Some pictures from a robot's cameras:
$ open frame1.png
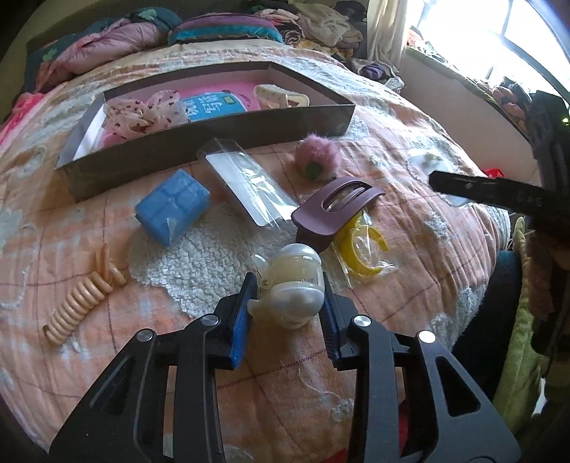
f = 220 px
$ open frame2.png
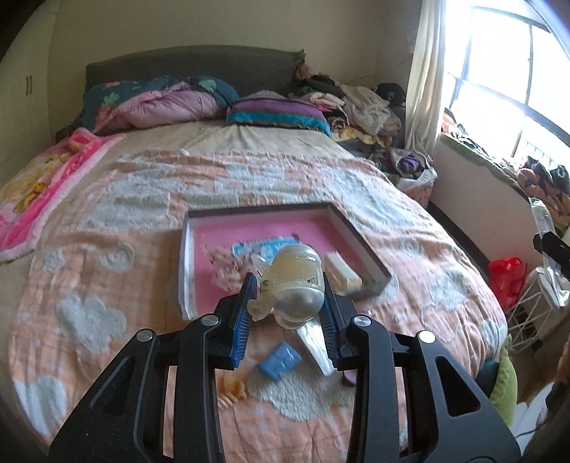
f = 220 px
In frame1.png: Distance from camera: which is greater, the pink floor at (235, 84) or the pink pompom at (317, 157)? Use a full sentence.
Out of the pink floor at (235, 84) and the pink pompom at (317, 157), the one further from the camera is the pink floor.
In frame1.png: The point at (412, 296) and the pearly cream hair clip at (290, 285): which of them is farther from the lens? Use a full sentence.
Of the pair the point at (412, 296) and the pearly cream hair clip at (290, 285), the one farther out is the point at (412, 296).
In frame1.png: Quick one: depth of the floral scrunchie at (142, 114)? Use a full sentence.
Relative to the camera, the floral scrunchie at (142, 114) sits at a depth of 16.6 centimetres.
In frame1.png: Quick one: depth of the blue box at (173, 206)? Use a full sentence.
The depth of the blue box at (173, 206) is 11.6 centimetres.
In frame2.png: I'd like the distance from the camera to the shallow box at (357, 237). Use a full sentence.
From the lens, the shallow box at (357, 237) is about 38.9 centimetres away.
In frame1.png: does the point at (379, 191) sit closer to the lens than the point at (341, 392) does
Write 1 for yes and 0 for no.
0
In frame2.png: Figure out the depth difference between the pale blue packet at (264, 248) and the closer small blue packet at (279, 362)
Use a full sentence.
Seen from the camera, the pale blue packet at (264, 248) lies further off than the small blue packet at (279, 362) by about 16.6 centimetres.
